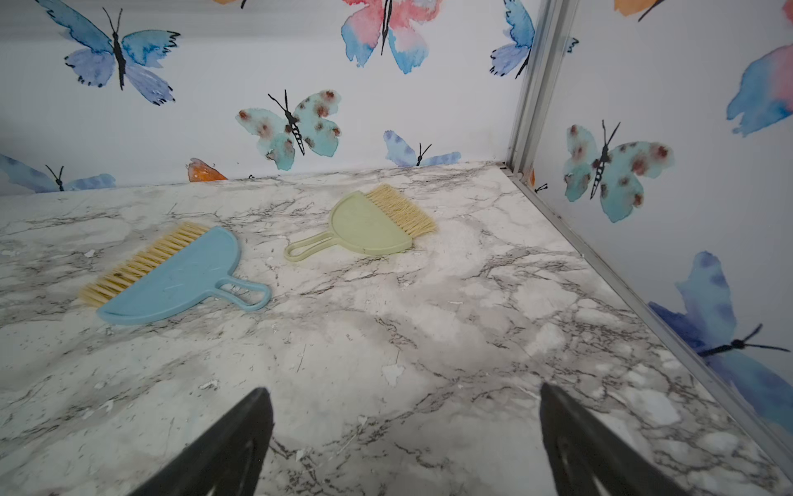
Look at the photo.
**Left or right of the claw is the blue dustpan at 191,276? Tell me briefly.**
Left, I think.

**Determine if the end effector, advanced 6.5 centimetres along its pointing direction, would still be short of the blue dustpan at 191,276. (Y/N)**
Y

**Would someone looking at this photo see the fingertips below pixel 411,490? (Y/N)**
N.

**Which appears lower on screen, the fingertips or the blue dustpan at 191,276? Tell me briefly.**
In the camera image, the fingertips appear lower than the blue dustpan at 191,276.

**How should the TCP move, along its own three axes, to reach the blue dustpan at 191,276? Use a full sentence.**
The gripper should go 19.9 centimetres to the left, 5.4 centimetres down and 16.0 centimetres forward.

